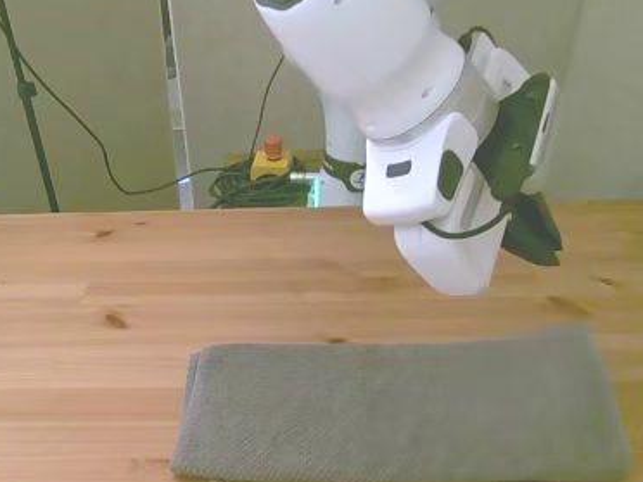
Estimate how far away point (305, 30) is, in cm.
41.1
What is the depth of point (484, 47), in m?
0.532
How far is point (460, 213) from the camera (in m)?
0.485
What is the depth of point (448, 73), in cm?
44.2
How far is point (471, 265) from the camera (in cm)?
48.2
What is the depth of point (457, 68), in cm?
44.5
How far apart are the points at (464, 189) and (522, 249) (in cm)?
14.1
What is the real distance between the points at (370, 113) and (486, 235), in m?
0.129
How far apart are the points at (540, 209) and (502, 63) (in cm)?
12.5
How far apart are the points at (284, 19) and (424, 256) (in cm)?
18.7
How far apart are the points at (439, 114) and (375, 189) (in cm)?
6.7
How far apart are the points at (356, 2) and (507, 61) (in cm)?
19.1
